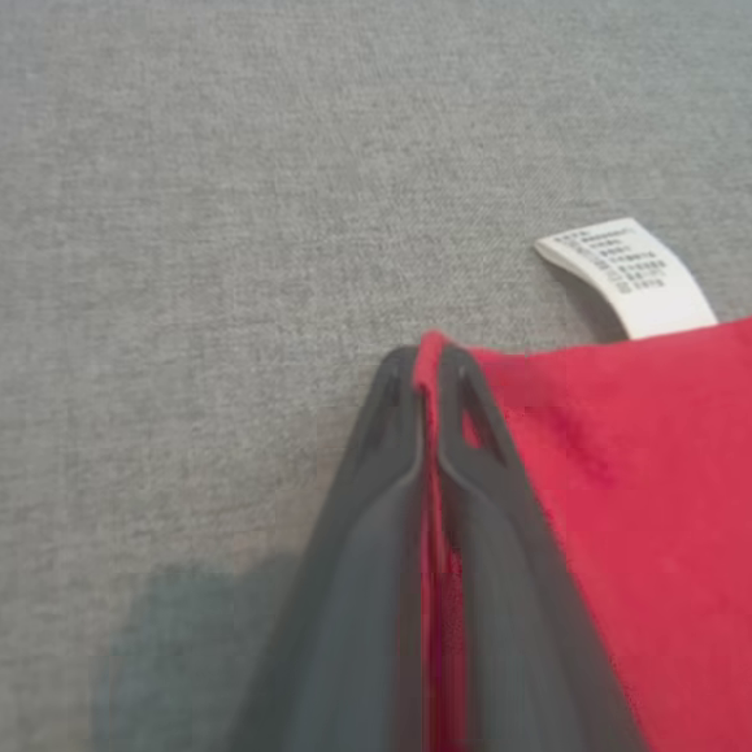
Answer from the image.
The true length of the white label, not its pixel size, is 3 centimeters.
